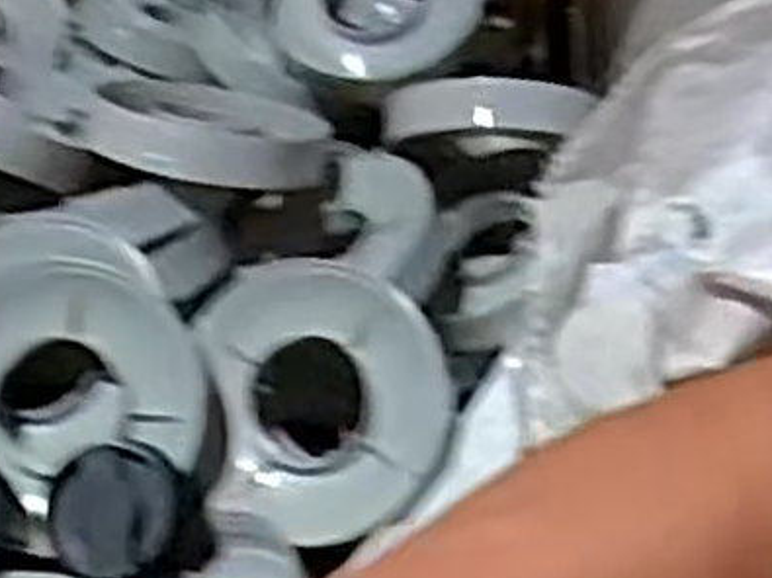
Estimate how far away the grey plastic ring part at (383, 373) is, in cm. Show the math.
Opposite edges: (315, 260), (315, 549)
Real size: about 16.5 cm
Size in the image = 549 - 260 = 289 px
Focal length: about 1400 px
Distance = focal length * real size / size in the image = 1400 * 16.5 / 289 = 79.9 cm
